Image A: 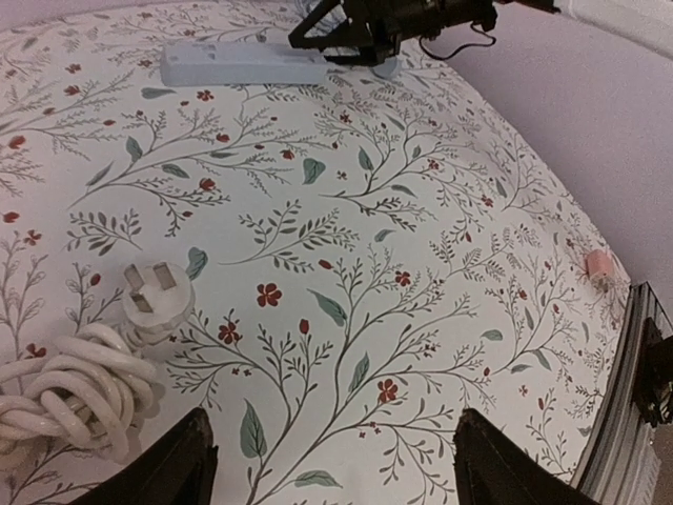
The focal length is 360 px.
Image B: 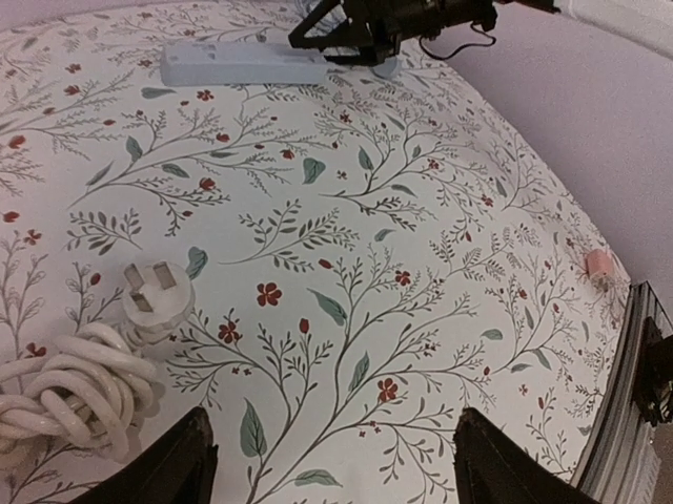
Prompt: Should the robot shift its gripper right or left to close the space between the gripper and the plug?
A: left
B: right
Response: A: left

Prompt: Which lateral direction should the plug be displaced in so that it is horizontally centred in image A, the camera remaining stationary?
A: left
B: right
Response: B: right

